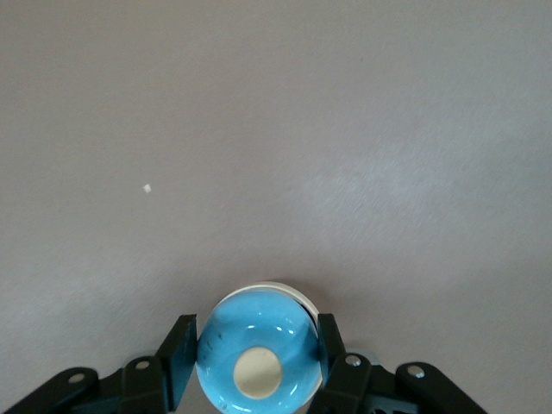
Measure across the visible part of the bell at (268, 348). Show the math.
True span ≈ 5.0 cm
Endpoints: (198, 348), (317, 348)
Span in pixels = 317 − 198 = 119 px
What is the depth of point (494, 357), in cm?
16.2
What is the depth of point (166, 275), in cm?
18.5
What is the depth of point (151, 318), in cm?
18.3
